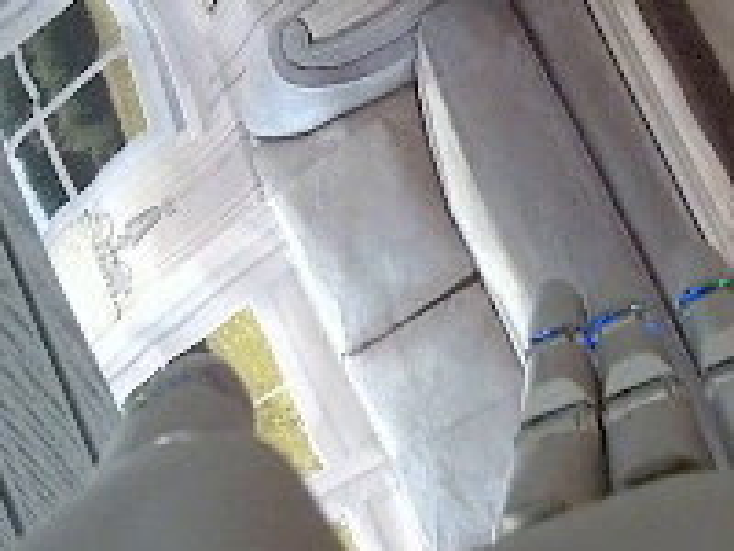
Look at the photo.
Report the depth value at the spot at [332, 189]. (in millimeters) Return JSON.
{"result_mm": 702}
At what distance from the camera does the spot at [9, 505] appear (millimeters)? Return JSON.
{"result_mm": 1562}
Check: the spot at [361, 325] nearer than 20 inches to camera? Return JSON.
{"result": false}
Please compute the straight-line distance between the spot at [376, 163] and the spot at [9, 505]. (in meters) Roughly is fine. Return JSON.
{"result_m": 1.17}
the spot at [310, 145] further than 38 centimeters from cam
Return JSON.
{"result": true}
